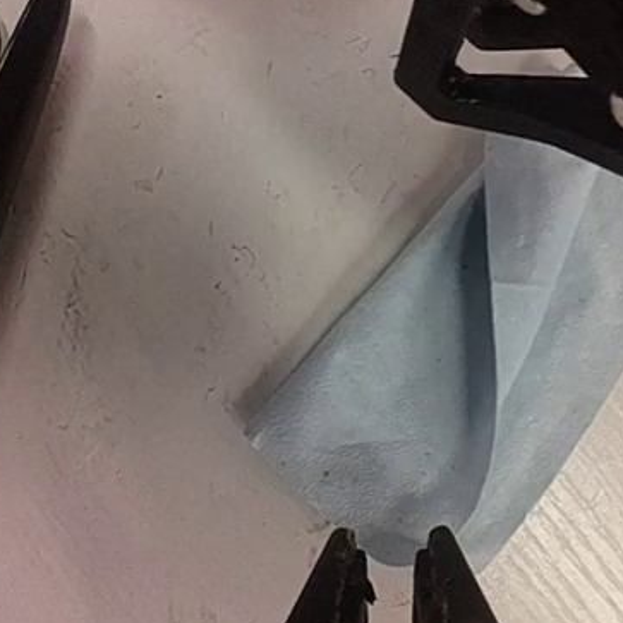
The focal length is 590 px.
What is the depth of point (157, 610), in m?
0.134
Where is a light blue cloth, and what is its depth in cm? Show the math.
Pixel: (438, 409)
Edge pixels: (390, 266), (586, 429)
Span in pixels = sqrt((586 - 390)^2 + (429 - 266)^2) = 255 px
Physical span: about 6.9 cm
Depth = focal length * physical span / span in pixels = 590 * 6.9 / 255 = 16.0 cm
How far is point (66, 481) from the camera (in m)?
0.141
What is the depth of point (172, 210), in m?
0.161
